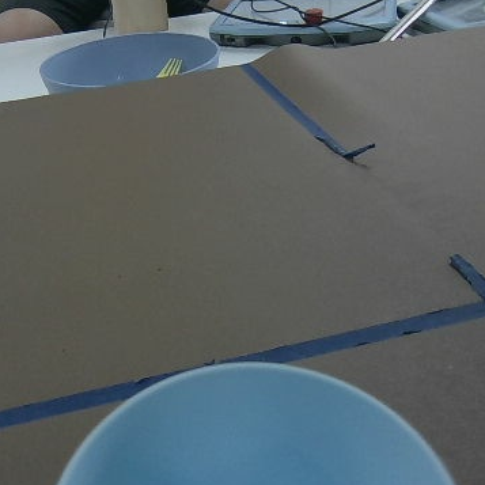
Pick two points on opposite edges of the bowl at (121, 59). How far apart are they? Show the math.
Real span ≈ 19.9 cm
Edge pixels: (40, 73), (215, 43)
Span in the image = sqrt((215 - 40)^2 + (73 - 43)^2) = 178 px
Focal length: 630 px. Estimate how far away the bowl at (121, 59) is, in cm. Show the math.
Depth = focal length * real span / span in the image = 630 * 19.9 / 178 = 70.4 cm
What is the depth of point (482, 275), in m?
0.307
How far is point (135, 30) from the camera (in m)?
1.151
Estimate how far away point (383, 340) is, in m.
0.276
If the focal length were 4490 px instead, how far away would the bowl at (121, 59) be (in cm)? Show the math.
Depth = focal length * real span / span in the image = 4490 * 19.9 / 178 = 502.0 cm
